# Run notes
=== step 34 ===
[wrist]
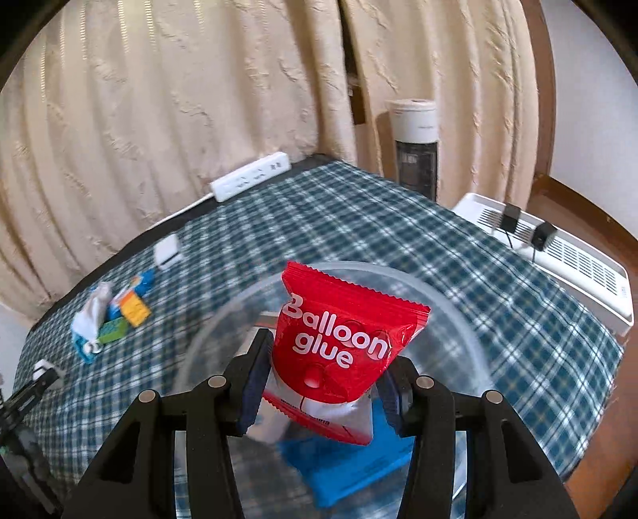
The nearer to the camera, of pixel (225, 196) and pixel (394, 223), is pixel (394, 223).
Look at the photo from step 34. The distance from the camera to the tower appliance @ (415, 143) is 49.7 cm.
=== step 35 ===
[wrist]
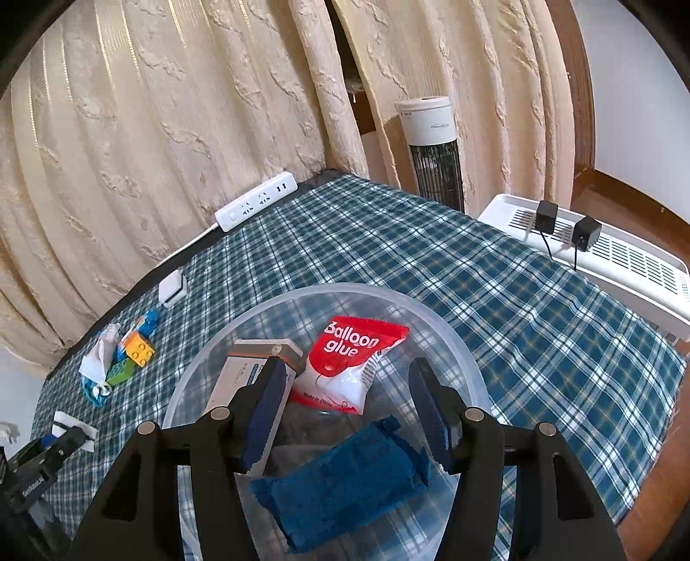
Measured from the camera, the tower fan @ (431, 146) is 48.5 cm away.
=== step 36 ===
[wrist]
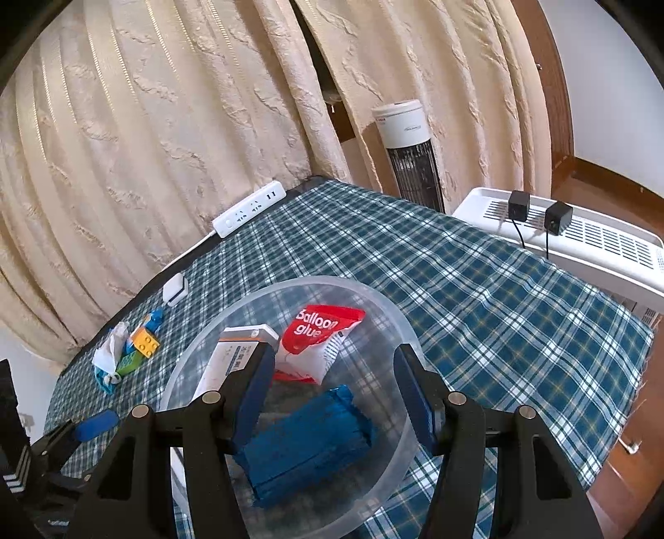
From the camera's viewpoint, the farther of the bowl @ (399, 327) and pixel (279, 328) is pixel (279, 328).
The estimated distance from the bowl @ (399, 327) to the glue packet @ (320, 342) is 5.9 cm.
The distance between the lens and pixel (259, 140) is 50.4 cm.
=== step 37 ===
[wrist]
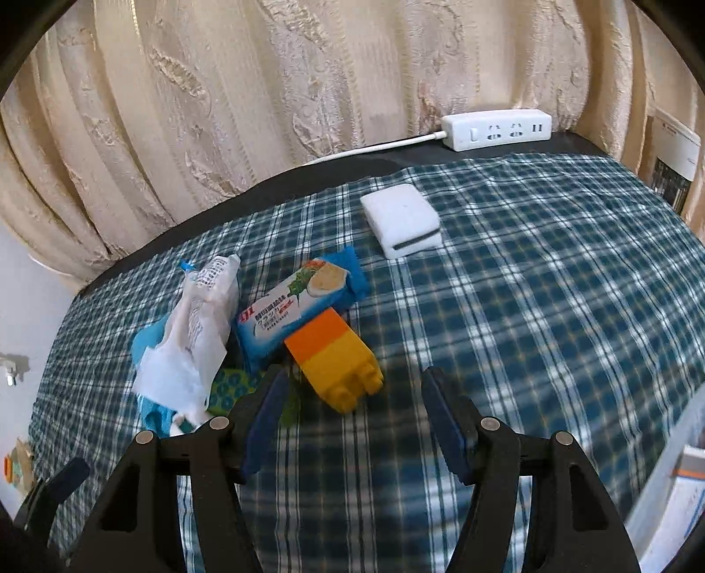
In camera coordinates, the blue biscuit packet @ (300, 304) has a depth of 16.6 cm.
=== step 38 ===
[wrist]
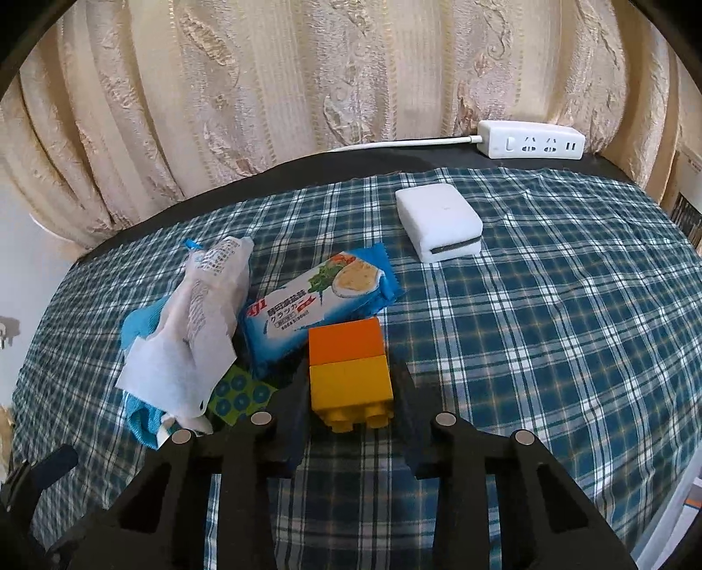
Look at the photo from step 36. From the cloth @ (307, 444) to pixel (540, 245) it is 46.5 cm.
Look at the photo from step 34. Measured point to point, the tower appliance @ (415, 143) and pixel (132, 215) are 69.3 cm apart.
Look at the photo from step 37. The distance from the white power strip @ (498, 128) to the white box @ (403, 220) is 25.2 cm.
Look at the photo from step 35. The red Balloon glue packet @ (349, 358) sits 17.1 cm from the camera.
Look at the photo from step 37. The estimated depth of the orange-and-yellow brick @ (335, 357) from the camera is 12.6 cm.
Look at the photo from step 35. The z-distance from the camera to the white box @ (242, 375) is 17.9 cm.
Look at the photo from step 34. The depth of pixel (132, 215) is 44.6 cm.
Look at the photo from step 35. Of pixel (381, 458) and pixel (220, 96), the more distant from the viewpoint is pixel (220, 96).
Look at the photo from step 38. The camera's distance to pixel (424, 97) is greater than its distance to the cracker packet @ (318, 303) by 11.2 cm.
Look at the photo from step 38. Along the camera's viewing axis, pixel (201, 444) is 6.6 cm out.
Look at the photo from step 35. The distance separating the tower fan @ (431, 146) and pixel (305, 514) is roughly 61.0 cm.
